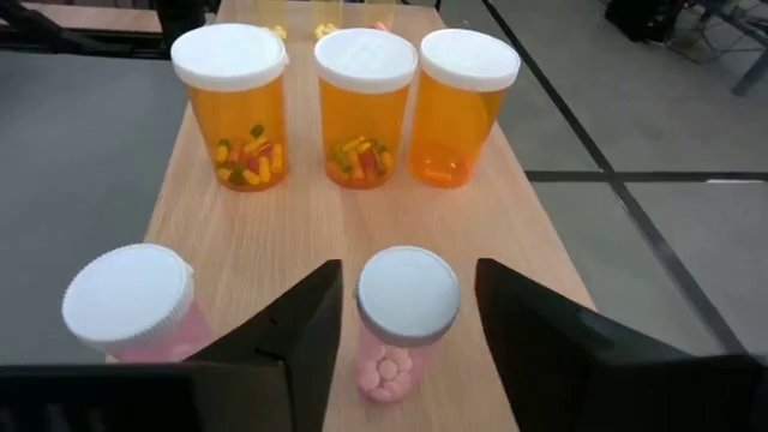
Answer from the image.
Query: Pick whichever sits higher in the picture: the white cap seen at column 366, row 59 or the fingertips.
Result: the white cap seen at column 366, row 59
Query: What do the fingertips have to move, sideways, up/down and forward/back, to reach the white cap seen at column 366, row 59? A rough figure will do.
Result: left by 2cm, up by 6cm, forward by 9cm
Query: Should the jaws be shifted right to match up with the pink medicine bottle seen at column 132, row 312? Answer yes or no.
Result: no
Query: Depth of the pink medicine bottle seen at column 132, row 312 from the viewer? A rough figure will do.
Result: 9cm
